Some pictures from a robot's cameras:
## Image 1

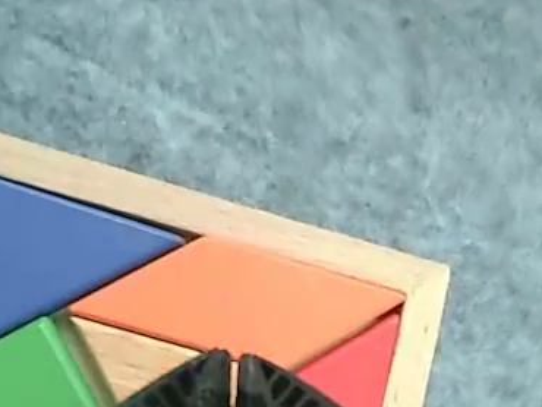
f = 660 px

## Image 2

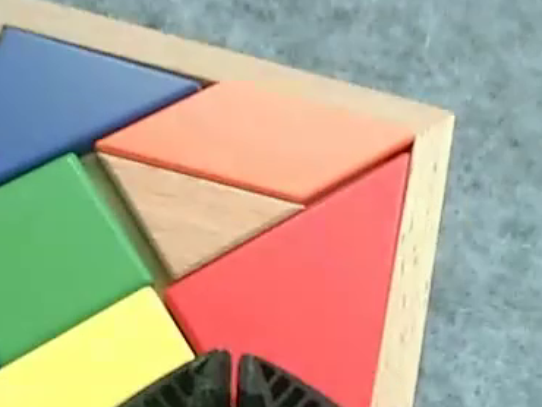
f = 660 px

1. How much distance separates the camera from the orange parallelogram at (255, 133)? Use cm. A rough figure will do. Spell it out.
Sixteen centimetres.
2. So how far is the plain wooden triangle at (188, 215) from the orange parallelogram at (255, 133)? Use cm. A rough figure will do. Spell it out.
Three centimetres.
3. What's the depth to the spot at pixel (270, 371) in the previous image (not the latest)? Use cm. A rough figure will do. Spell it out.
Twelve centimetres.
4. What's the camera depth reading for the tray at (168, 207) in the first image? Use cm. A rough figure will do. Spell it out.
Fifteen centimetres.
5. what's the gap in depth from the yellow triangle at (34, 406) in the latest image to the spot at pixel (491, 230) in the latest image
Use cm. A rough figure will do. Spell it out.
Four centimetres.
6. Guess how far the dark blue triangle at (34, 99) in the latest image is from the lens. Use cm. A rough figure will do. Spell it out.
Fifteen centimetres.
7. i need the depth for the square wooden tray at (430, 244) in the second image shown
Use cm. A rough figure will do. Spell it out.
Sixteen centimetres.
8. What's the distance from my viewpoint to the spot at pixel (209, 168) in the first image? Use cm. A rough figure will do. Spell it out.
Sixteen centimetres.
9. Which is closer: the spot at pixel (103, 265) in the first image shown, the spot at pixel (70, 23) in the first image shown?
The spot at pixel (103, 265) in the first image shown.
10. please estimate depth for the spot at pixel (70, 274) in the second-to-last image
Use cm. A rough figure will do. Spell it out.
Fourteen centimetres.
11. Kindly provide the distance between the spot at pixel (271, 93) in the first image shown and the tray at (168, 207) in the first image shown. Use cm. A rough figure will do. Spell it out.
Four centimetres.
